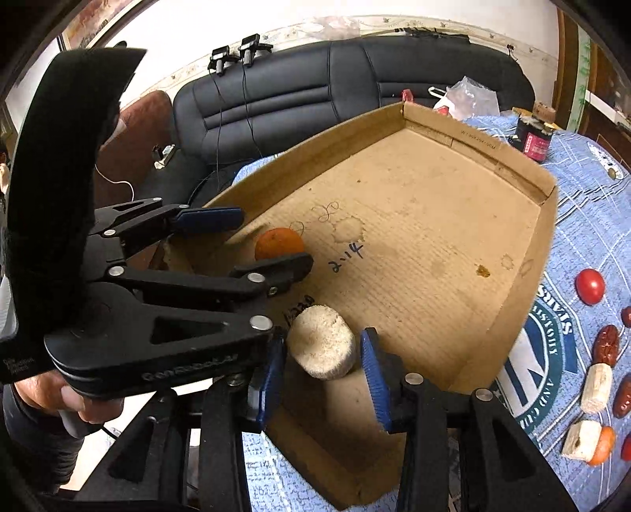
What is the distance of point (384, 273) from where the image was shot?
0.15 m

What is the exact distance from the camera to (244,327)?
76 millimetres

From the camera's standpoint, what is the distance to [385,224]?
17.6 cm

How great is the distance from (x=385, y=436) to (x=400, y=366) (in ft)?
0.18

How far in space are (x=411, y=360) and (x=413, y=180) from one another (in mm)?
157

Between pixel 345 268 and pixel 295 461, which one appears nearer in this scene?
pixel 295 461

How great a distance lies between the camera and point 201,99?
2.707ft

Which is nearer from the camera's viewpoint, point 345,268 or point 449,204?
point 345,268

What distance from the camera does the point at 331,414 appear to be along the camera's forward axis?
0.12 metres

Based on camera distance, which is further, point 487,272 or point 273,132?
point 273,132

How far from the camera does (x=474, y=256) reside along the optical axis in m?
0.15

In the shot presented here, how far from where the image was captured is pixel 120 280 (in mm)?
68

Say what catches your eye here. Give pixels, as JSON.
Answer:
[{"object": "shallow cardboard tray", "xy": [546, 189]}, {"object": "small orange", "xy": [603, 445]}]

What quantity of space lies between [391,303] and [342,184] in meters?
0.12

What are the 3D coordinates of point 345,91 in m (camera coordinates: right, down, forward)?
(0.095, -0.741, 0.794)

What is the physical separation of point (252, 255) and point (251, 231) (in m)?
0.03

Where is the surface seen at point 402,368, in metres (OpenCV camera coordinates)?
(0.031, 0.037, 0.084)

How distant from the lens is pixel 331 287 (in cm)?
15.4
